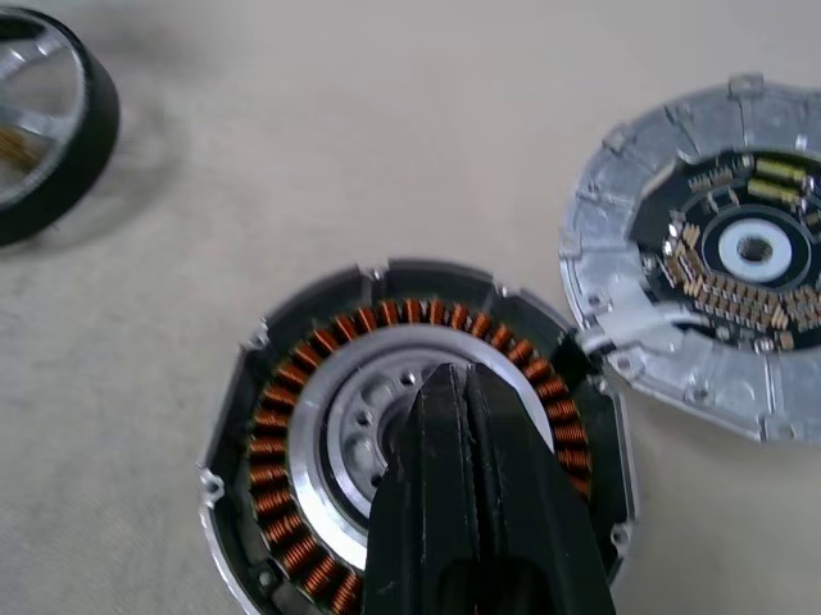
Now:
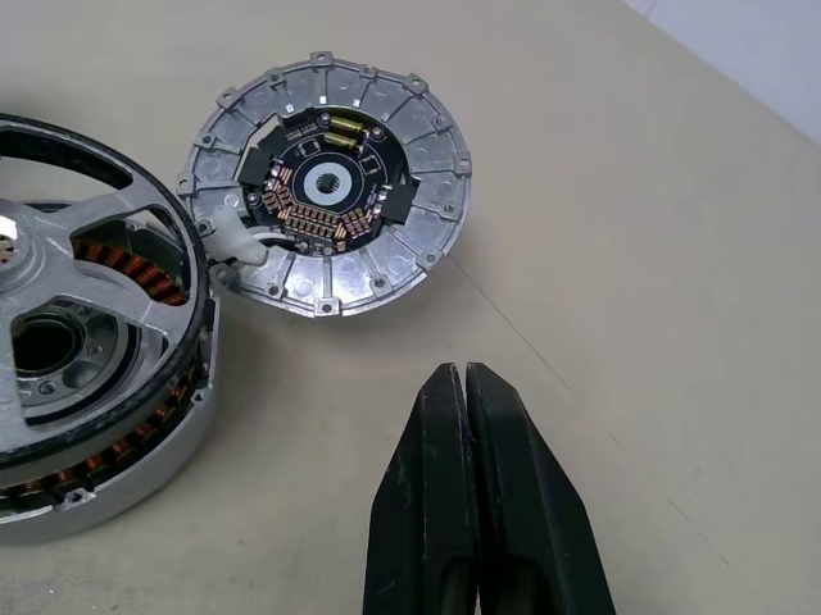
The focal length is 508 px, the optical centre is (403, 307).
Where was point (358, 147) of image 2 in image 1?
[799, 201]
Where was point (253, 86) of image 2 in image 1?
[646, 120]
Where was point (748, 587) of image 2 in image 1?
out of view
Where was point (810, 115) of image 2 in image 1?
out of view
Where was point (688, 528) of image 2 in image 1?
out of view
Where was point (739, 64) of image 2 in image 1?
out of view
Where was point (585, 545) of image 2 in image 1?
on the gripper
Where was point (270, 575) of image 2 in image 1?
out of view
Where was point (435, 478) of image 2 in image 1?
on the gripper
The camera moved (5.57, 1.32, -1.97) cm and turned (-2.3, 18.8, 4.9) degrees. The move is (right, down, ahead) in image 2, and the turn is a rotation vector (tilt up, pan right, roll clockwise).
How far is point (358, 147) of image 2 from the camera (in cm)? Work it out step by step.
Same point in image 1: (799, 201)
Lens distortion: small
With the camera's turn undone = (799, 201) rotated by (2.3, -18.8, -4.9) degrees = (573, 177)
Shift in x = 573 - 358 = 215 px
Pixels from centre = 573 - 403 = 170 px
Depth = (focal length × move right - pixels from centre × move ahead) / shift = (508 × 5.57 - 170 × (-1.97)) / 215 = (2829.56 - (-334.9)) / 215 = 3164.46 / 215 = 14.7 cm
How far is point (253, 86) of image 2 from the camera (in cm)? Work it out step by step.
Same point in image 1: (646, 120)
Lens distortion: small
With the camera's turn undone = (646, 120) rotated by (2.3, -18.8, -4.9) degrees = (450, 102)
Shift in x = 450 - 253 = 197 px
Pixels from centre = 450 - 403 = 47 px
Depth = (focal length × move right - pixels from centre × move ahead) / shift = (508 × 5.57 - 47 × (-1.97)) / 197 = (2829.56 - (-92.59)) / 197 = 2922.15 / 197 = 14.8 cm
